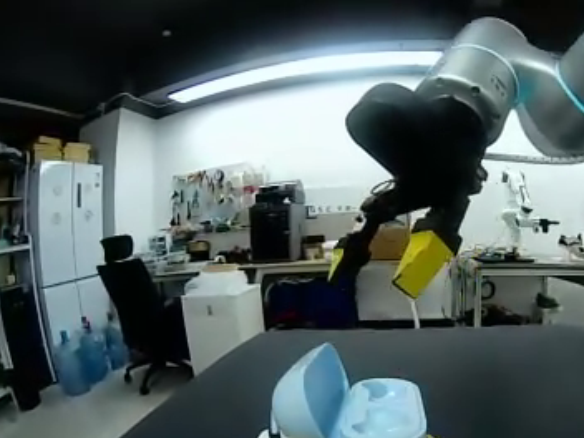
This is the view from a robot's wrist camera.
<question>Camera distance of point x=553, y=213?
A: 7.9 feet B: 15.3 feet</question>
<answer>A: 7.9 feet</answer>
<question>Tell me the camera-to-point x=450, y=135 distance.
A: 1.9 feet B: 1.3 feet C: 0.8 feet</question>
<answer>C: 0.8 feet</answer>
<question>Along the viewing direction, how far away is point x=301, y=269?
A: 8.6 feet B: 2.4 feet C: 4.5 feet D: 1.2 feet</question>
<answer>A: 8.6 feet</answer>
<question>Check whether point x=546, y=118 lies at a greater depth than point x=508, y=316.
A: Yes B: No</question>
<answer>B: No</answer>
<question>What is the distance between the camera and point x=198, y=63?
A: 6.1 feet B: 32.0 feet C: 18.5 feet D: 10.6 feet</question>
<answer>D: 10.6 feet</answer>
